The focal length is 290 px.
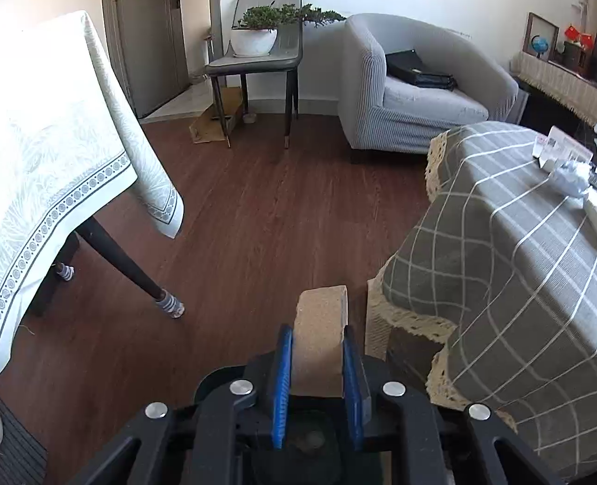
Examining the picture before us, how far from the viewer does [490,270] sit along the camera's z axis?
7.75 inches

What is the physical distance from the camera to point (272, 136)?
1.407 metres

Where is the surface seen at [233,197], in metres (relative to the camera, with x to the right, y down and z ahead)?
(-0.245, -0.173, 1.058)

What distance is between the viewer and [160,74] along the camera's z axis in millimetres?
1907

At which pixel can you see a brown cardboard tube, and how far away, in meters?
[321,331], 0.114 meters

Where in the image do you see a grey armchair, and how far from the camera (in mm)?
(416, 93), 918 mm

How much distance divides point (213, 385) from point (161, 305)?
39.6cm

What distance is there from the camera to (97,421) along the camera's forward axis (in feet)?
1.587

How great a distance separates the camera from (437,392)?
0.212 m

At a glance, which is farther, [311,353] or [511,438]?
[311,353]

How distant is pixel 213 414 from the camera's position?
6.3 centimetres

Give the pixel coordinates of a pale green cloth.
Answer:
[30,177]

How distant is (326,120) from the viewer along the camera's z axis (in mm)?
1556

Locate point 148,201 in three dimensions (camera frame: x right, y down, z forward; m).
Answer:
(-0.259, -0.073, 0.442)

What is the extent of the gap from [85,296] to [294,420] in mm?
768

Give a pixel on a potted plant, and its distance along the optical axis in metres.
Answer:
[256,37], 1.034 metres

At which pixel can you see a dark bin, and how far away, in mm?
(314, 465), 449 mm

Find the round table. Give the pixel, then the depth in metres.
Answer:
(528, 288), 0.144 metres

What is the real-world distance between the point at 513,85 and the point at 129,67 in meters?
2.354

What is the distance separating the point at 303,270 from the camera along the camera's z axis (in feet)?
2.652

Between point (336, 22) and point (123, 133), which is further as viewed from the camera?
point (336, 22)

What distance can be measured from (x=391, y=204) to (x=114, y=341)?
1.019 meters

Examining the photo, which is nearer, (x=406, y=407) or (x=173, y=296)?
(x=406, y=407)
